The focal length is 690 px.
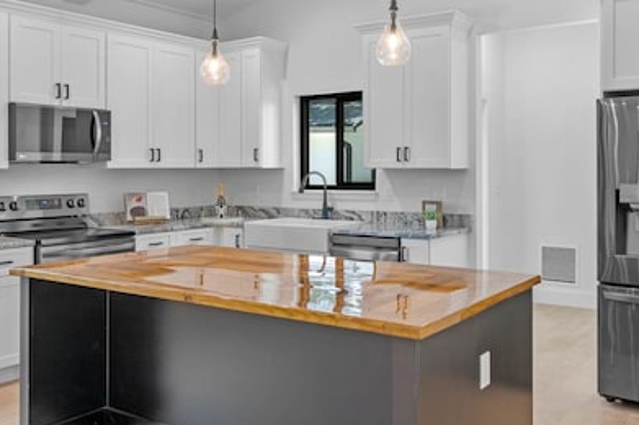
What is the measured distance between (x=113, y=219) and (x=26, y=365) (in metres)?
2.55

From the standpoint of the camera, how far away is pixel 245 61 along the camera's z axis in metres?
6.29

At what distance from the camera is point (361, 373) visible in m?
2.72

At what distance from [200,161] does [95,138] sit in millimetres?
1090

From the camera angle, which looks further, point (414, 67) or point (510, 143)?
point (510, 143)

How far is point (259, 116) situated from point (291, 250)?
53.9 inches

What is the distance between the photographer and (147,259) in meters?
3.57

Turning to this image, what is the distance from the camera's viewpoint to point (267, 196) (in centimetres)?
665

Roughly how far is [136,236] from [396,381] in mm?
3513

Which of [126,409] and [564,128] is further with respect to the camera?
[564,128]

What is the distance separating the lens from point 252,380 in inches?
121

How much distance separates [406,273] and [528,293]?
0.53m

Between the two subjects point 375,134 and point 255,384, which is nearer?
point 255,384

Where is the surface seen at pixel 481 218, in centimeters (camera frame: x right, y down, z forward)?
(131, 4, 557)

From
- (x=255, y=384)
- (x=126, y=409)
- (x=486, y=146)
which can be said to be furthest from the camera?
(x=486, y=146)

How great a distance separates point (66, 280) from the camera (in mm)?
3115

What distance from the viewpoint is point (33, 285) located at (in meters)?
3.42

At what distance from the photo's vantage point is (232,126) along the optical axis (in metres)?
6.32

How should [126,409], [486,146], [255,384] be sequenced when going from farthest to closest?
1. [486,146]
2. [126,409]
3. [255,384]

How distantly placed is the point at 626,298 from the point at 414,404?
7.30 feet

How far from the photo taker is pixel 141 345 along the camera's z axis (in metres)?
3.56

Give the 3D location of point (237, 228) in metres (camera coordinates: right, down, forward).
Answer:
(-0.70, 0.13, 6.04)

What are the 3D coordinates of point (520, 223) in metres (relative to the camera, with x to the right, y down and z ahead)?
(2.03, 0.11, 6.90)
